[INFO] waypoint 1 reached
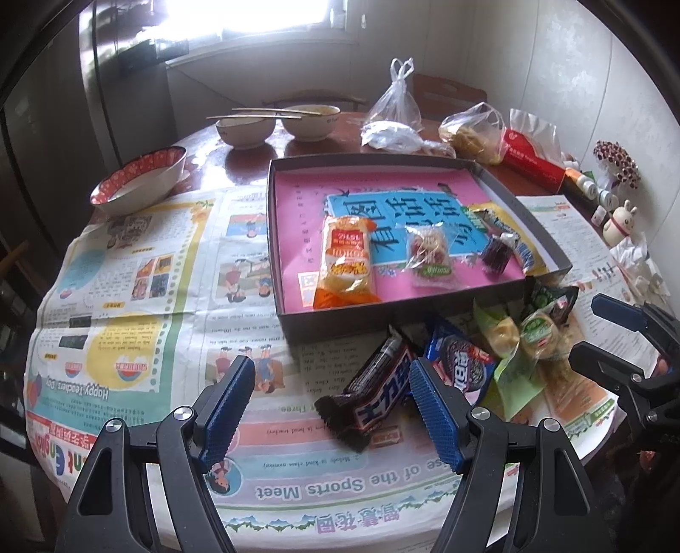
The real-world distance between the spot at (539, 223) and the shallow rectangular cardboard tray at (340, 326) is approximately 274 millimetres.
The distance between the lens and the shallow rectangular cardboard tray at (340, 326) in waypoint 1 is 171 millimetres.
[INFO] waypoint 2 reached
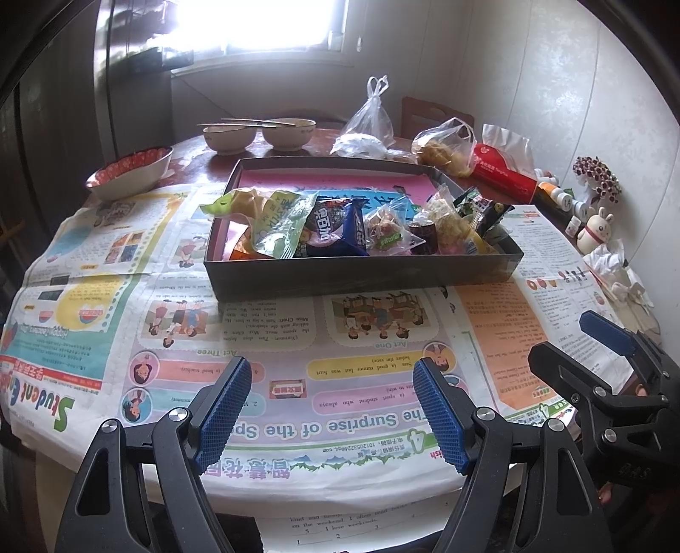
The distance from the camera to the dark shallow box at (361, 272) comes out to 194 millimetres.
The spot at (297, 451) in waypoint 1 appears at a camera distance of 136 millimetres.
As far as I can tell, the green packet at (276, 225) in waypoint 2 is 203 millimetres from the camera.
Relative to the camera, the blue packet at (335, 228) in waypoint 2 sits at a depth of 195 millimetres.
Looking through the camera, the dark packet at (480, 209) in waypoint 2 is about 234 millimetres away.
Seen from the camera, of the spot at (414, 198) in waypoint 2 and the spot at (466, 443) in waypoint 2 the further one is the spot at (414, 198) in waypoint 2.
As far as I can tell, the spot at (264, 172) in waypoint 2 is 330 millimetres from the camera.
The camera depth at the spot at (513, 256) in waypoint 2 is 220 millimetres.
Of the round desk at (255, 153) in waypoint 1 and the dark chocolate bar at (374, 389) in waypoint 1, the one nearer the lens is the dark chocolate bar.
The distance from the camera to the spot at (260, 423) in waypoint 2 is 135 millimetres.
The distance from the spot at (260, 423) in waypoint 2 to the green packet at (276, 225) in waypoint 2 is 146 millimetres.
